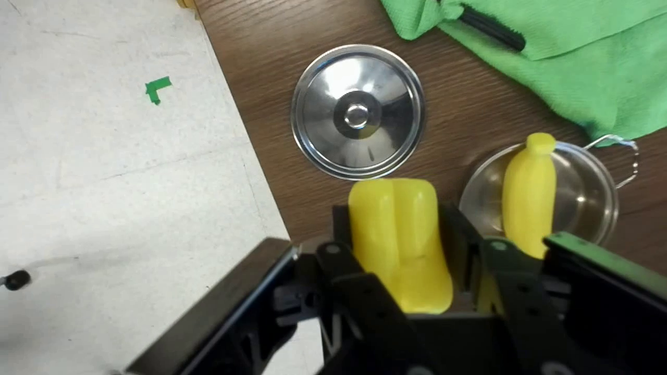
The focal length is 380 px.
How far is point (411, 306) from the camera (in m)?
0.154
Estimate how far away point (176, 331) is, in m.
0.088
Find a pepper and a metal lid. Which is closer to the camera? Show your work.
Pepper: pixel (394, 234), depth ~ 15.8 cm
Metal lid: pixel (359, 150), depth ~ 28.0 cm
Depths: 15.8 < 28.0
Closer to the camera: pepper
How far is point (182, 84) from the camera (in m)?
0.913
